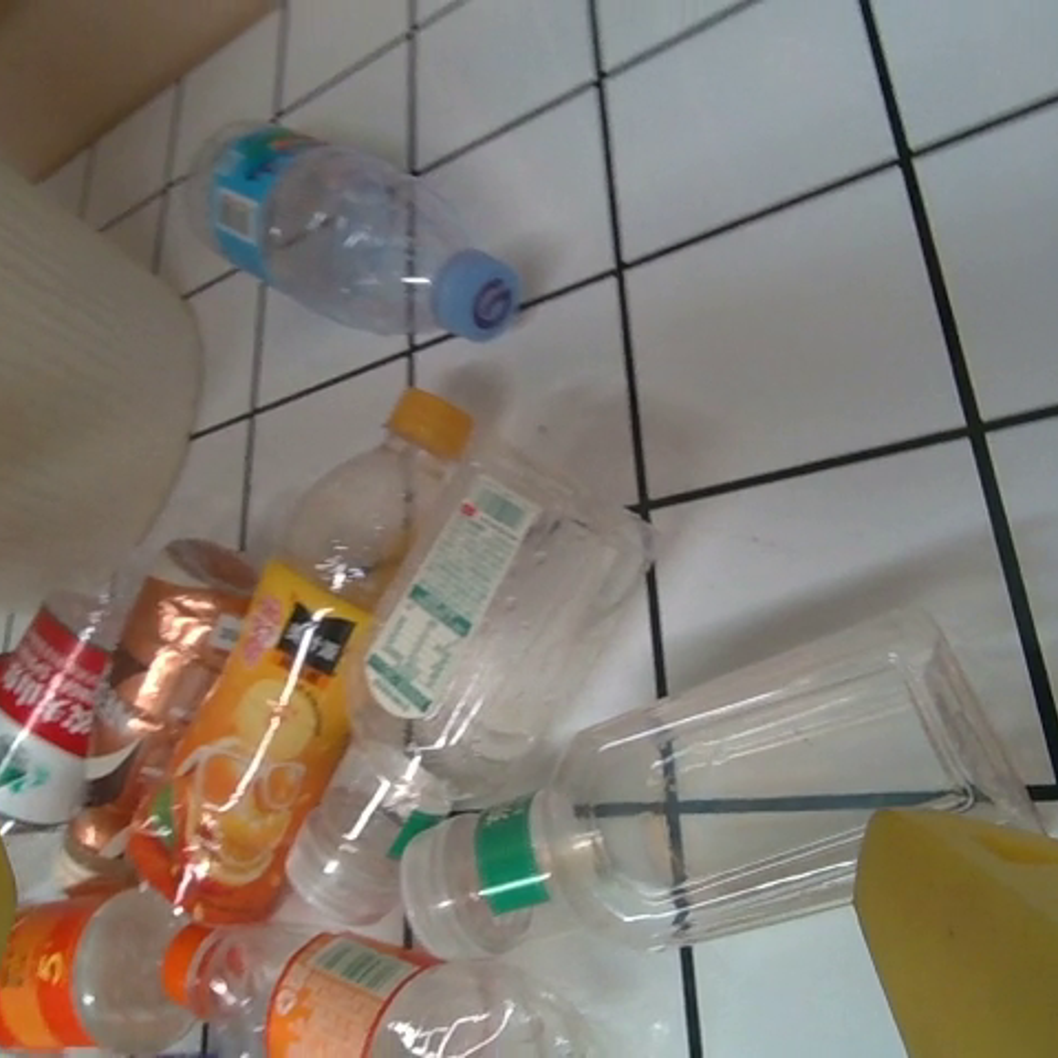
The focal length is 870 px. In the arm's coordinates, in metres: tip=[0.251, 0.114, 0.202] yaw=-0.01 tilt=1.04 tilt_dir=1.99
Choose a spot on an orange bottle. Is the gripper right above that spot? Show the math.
Orange bottle: pixel (258, 754)
Where the gripper would land: (838, 902)
Error right in the image ≈ -0.165 m
Error up in the image ≈ 0.051 m
Image right, in the arm's axes = (cos(yaw), sin(yaw)) = (cos(-0.01), sin(-0.01)) = (1.000, -0.010)
Image up, in the arm's axes = (-sin(yaw), cos(yaw)) = (0.010, 1.000)
Move = error right × image right + error up × image up = -0.165 × (1.000, -0.010) + 0.051 × (0.010, 1.000) = (-0.164, 0.053) m
New position = tip + move = (0.251, 0.114) + (-0.164, 0.053) = (0.087, 0.167) m
Length of the move = √((-0.164)² + 0.053²) = 0.172 m
Lined up (within 0.02 m)? 0.172 ≥ 0.02, so no
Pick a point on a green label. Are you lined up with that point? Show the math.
Green label: pixel (512, 880)
Where the gripper would land: (838, 902)
Error right in the image ≈ -0.072 m
Error up in the image ≈ 0.007 m
Image right, in the arm's axes = (cos(yaw), sin(yaw)) = (cos(-0.01), sin(-0.01)) = (1.000, -0.010)
Image up, in the arm's axes = (-sin(yaw), cos(yaw)) = (0.010, 1.000)
Move = error right × image right + error up × image up = -0.072 × (1.000, -0.010) + 0.007 × (0.010, 1.000) = (-0.072, 0.008) m
New position = tip + move = (0.251, 0.114) + (-0.072, 0.008) = (0.179, 0.122) m
Length of the move = √((-0.072)² + 0.008²) = 0.072 m
Lined up (within 0.02 m)? 0.072 ≥ 0.02, so no
